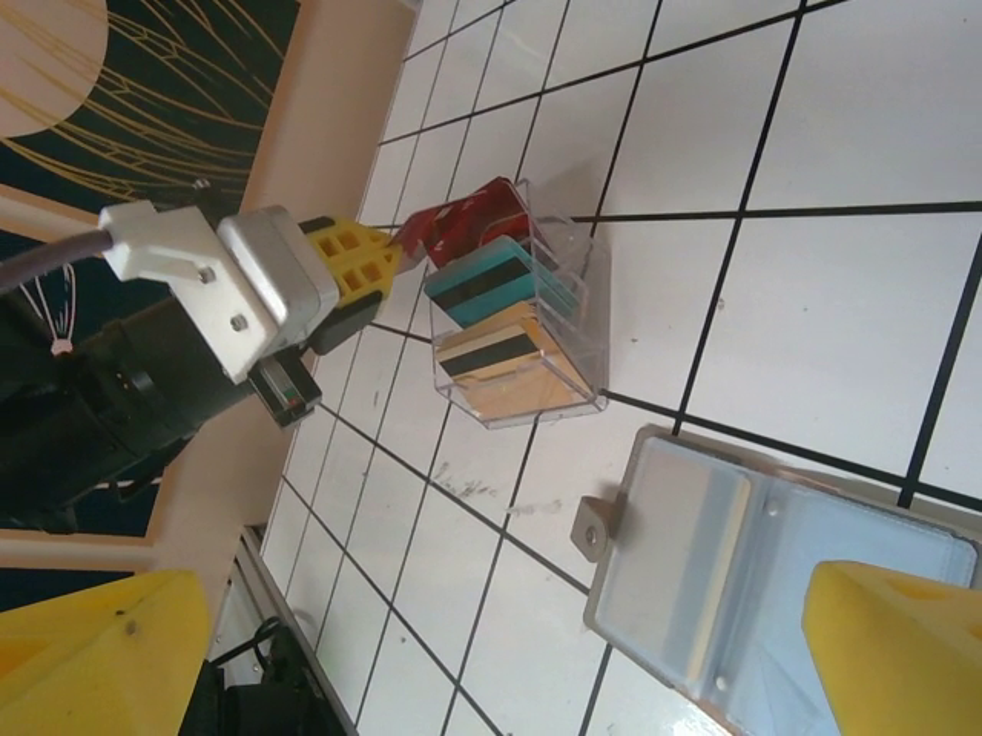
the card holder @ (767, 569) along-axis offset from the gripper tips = 4.2 in
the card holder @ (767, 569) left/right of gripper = right
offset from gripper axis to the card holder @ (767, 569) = right by 4.1 in, down by 3.9 in
